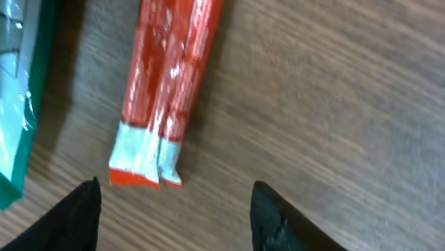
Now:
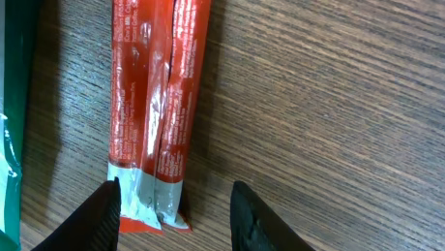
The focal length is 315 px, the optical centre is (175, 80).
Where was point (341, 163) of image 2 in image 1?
[307, 133]
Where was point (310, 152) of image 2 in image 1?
[284, 124]
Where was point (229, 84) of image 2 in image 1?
[228, 64]
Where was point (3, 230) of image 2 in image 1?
[9, 179]
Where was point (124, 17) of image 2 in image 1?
[151, 4]
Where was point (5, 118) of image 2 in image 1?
[28, 77]
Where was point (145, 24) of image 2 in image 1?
[168, 11]
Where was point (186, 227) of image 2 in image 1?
[179, 181]
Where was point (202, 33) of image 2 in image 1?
[213, 22]
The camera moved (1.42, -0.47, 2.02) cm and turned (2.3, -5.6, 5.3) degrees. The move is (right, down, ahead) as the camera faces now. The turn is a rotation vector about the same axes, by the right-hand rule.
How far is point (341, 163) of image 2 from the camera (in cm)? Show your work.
Same point in image 1: (307, 133)
Lens distortion: small
Without the rotation = (307, 133) rotated by (-2.3, 5.6, -5.3) degrees = (351, 134)
Parallax in y = 134 - 163 = -29 px
Pixels from centre = 134 - 80 = 54 px
Depth = (focal length * move down - pixels from centre * move ahead) / parallax = (315 * (-0.47) - 54 * 2.02) / (-29) = (-148.05 - 109.08) / (-29) = -257.13 / (-29) = 8.9 cm
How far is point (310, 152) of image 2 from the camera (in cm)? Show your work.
Same point in image 1: (284, 124)
Lens distortion: small
Without the rotation = (284, 124) rotated by (-2.3, 5.6, -5.3) degrees = (325, 127)
Parallax in y = 127 - 152 = -25 px
Pixels from centre = 127 - 80 = 47 px
Depth = (focal length * move down - pixels from centre * move ahead) / parallax = (315 * (-0.47) - 47 * 2.02) / (-25) = (-148.05 - 94.94) / (-25) = -242.99 / (-25) = 9.7 cm
